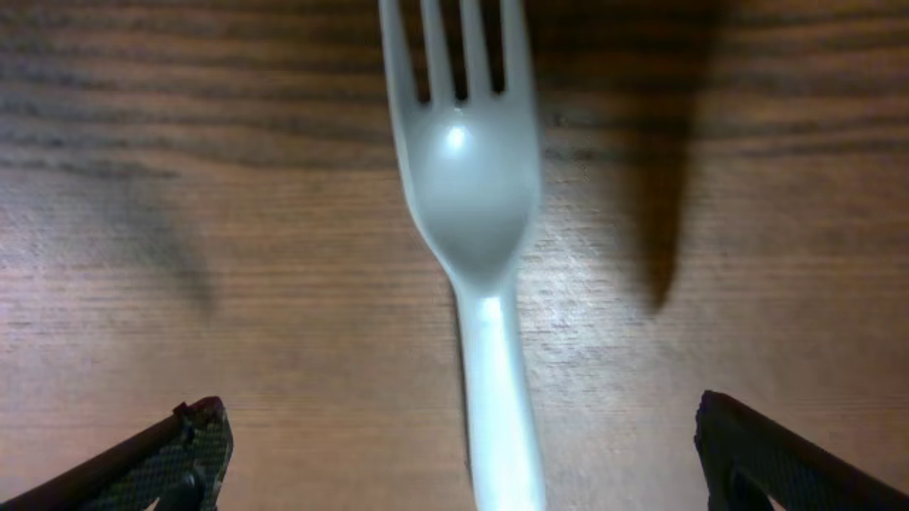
**Question:** What is the two-direction offset between the gripper axis and the white plastic fork in centimeters? Spell it out.
**Answer:** Zero centimetres to the right, six centimetres up

